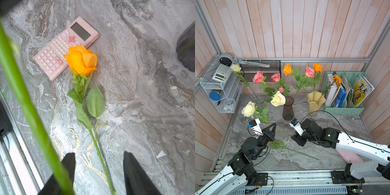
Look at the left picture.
What's the approach distance from the fingertips to the pink calculator @ (64, 47)?
approx. 25.9 cm
Horizontally speaking, is the pink calculator @ (64, 47) right of the tool tip? Write 1 for yes and 0 for no.
0
